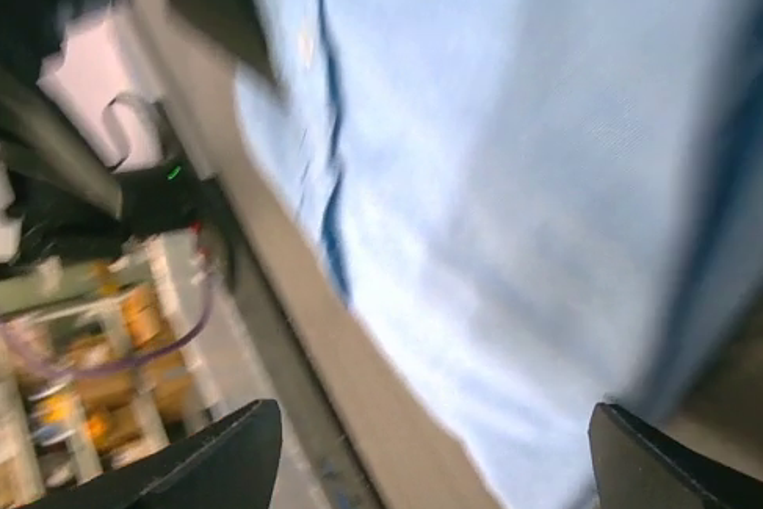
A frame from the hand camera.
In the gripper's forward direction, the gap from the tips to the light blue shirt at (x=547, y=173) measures 4.3 centimetres.
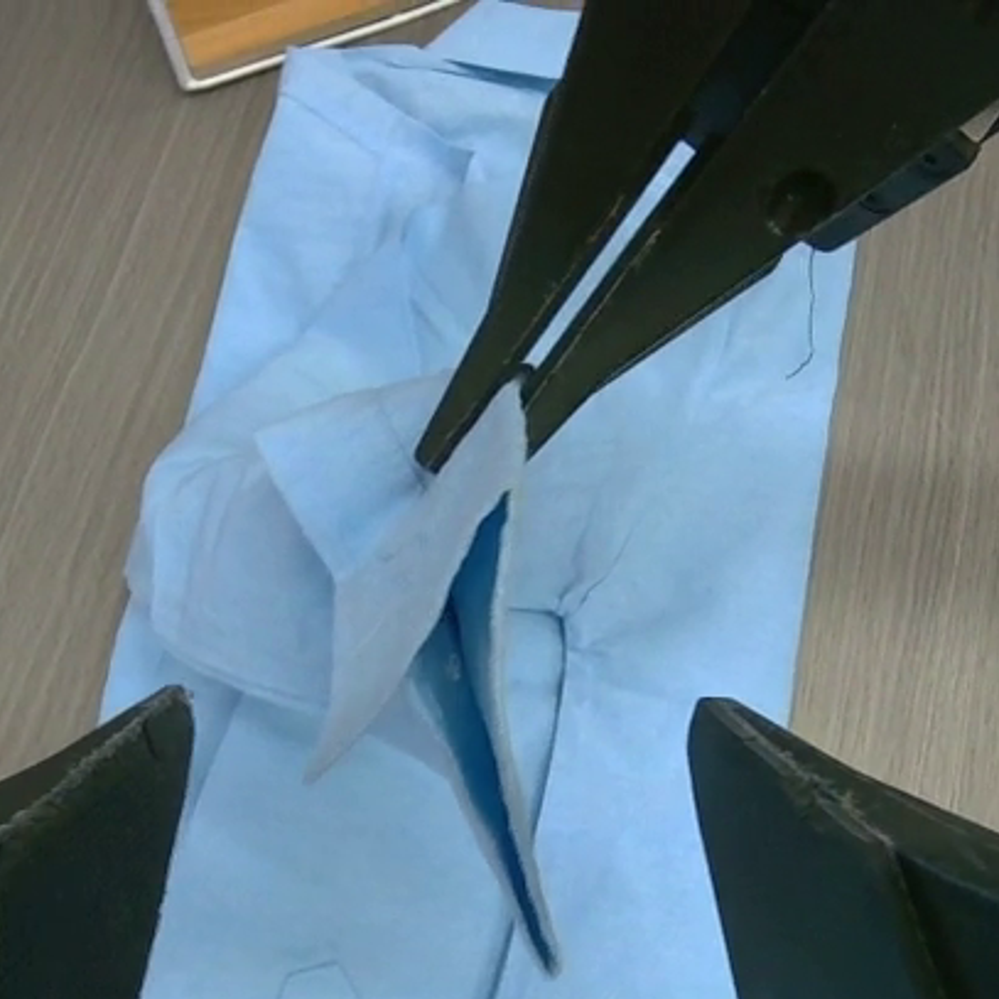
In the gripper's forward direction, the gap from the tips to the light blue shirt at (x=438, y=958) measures 3.8 centimetres.
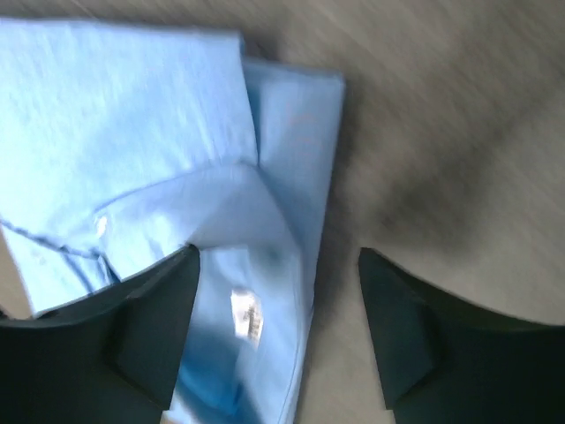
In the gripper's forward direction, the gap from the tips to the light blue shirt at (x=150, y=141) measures 4.9 centimetres.
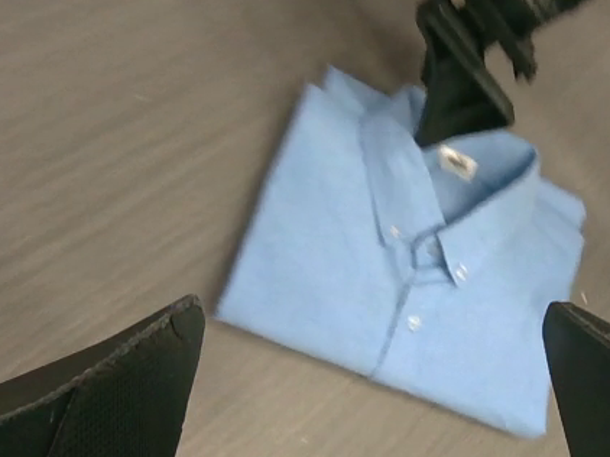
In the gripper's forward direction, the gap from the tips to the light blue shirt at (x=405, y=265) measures 18.4 centimetres.
